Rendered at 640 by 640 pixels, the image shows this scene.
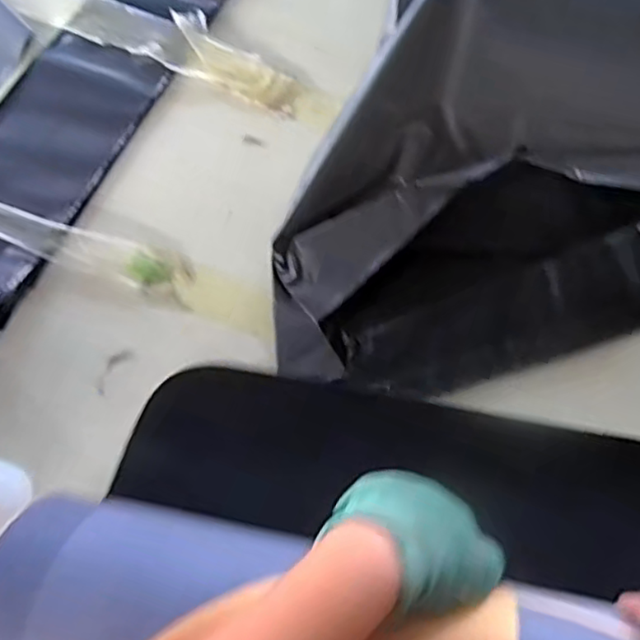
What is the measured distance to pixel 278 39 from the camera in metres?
0.733

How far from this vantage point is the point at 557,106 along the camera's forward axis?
0.568 m

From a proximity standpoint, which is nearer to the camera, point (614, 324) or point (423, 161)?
point (614, 324)

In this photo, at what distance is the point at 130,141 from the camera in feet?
2.239

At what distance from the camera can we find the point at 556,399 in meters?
0.511

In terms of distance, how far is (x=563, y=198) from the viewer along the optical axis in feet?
1.720

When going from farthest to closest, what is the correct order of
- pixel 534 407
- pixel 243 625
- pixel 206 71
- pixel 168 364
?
pixel 206 71 → pixel 168 364 → pixel 534 407 → pixel 243 625

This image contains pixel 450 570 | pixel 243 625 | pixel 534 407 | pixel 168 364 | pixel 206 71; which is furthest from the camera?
pixel 206 71

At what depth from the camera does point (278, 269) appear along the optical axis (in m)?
0.577

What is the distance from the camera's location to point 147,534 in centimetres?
45.3

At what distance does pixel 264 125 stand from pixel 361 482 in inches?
16.32

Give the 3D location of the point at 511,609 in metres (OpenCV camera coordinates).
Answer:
(0.113, 0.168, 0.368)

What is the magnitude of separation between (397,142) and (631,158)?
221 millimetres

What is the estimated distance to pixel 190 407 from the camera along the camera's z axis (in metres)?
0.561

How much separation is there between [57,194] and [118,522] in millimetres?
366

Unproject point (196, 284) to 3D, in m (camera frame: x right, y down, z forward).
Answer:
(-0.114, -0.035, 0.599)

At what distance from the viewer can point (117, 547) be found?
17.01 inches

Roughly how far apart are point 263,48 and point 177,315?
0.353m

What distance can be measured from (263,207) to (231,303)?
0.359ft

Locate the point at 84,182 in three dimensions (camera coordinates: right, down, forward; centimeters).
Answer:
(-24.3, -14.5, 66.8)

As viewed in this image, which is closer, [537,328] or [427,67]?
[537,328]

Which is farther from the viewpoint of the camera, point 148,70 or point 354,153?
point 148,70

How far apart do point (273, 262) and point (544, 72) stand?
0.321m
